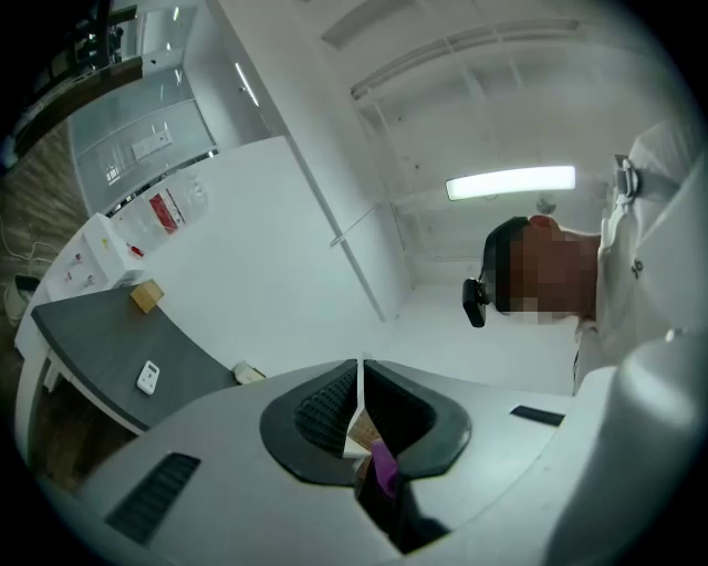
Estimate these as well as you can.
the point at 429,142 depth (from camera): 1.6 metres.
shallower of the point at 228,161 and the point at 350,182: The point at 228,161.
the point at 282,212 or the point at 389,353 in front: The point at 282,212.
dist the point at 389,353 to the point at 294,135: 2.5 metres.
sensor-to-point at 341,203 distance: 1.5 metres.
